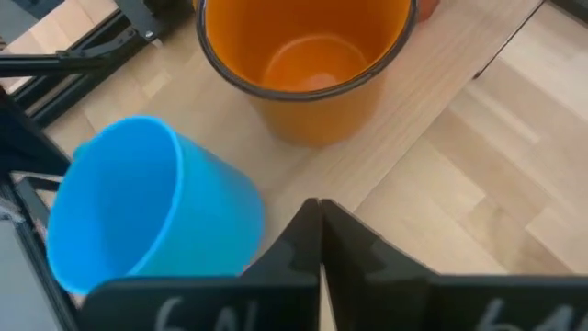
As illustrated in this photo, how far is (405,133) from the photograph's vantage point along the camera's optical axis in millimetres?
220

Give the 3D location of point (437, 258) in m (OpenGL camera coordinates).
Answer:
(0.158, -0.103, -0.326)

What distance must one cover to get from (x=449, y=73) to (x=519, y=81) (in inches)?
8.13

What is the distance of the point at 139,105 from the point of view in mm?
461

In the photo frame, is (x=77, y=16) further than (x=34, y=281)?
Yes

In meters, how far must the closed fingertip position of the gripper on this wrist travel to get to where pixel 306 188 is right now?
0.126

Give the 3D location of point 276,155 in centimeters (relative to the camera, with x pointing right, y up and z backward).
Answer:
(-1.5, 0.7, -24.7)

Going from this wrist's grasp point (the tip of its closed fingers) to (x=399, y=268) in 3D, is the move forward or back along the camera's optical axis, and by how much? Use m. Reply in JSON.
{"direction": "back", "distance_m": 0.047}

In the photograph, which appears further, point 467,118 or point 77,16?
point 77,16

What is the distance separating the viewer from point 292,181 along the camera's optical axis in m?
0.239

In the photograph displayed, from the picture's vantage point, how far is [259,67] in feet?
0.729

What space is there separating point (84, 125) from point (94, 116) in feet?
0.063

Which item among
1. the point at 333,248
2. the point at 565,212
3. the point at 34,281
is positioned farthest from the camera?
the point at 34,281

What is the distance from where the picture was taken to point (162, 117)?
0.268m

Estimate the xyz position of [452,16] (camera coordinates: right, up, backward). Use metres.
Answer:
(0.126, 0.118, -0.236)

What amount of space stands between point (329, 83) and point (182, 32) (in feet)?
1.139

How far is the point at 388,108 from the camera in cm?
22.7

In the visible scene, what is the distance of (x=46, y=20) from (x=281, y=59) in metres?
0.542

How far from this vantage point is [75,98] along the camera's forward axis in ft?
1.517

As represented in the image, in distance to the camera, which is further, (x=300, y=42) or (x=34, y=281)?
(x=34, y=281)

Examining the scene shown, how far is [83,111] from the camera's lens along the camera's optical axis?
1.520 ft

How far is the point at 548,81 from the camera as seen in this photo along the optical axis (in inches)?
13.96

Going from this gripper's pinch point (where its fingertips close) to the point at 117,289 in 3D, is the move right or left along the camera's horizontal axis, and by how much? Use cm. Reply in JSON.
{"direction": "left", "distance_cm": 3.1}

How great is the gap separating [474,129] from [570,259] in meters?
0.164

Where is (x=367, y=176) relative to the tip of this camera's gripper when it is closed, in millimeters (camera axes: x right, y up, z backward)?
(45, 9, -117)

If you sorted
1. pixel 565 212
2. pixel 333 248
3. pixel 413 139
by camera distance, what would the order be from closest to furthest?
pixel 333 248, pixel 413 139, pixel 565 212

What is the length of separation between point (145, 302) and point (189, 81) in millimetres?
267
